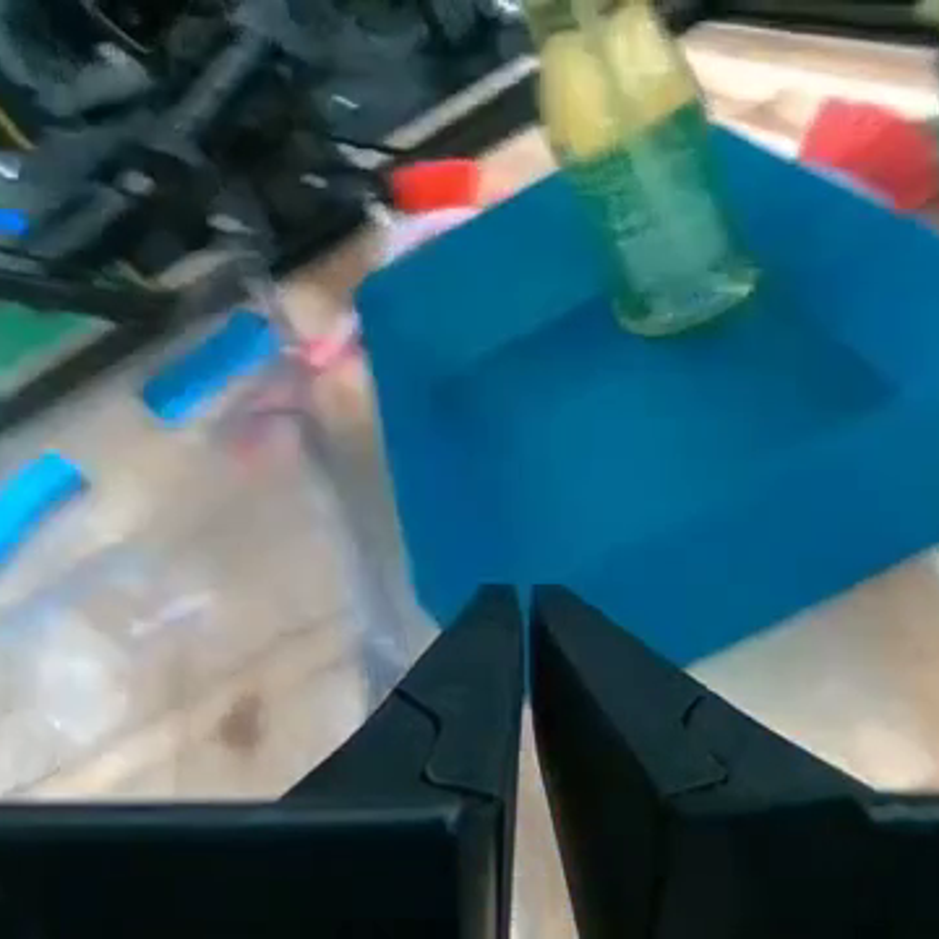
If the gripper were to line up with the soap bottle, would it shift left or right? Right.
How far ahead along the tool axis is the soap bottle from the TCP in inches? 10.3 in.
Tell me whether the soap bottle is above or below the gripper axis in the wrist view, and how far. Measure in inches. Up 2.7 in.
